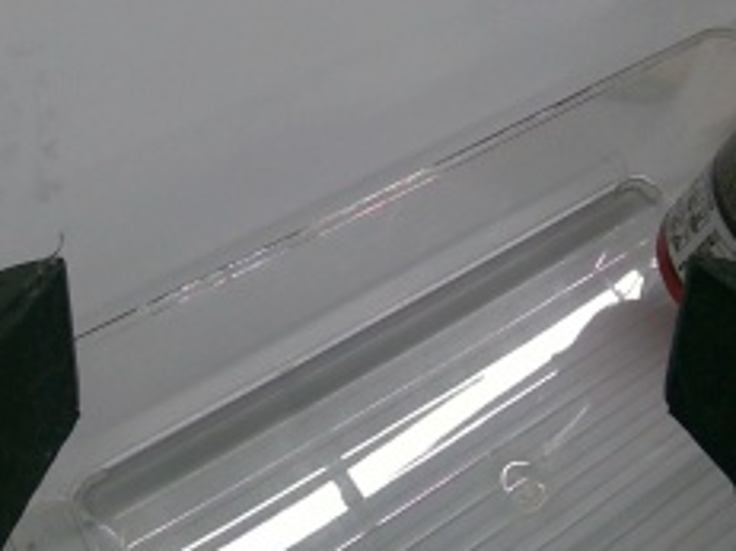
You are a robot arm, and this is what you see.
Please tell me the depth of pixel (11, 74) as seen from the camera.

about 12.2 in

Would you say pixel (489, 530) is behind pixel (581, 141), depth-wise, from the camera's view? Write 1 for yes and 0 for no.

0

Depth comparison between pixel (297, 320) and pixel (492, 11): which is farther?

pixel (492, 11)

